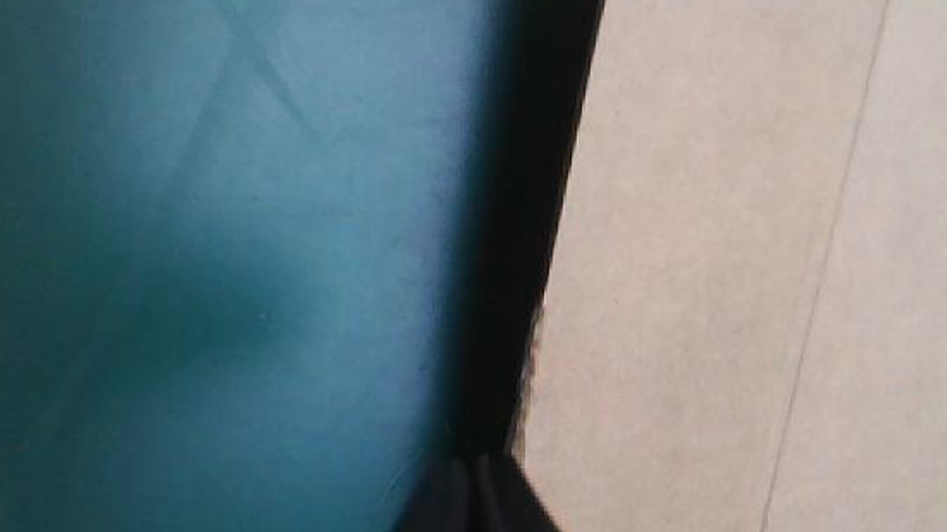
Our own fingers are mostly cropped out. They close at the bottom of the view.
Prompt: Check: the box seen at (746, 272) lies to the left of the end effector?
Response: no

Prompt: Give the along-axis distance from the fingertip plane to the box seen at (746, 272).
Response: 10.8 cm

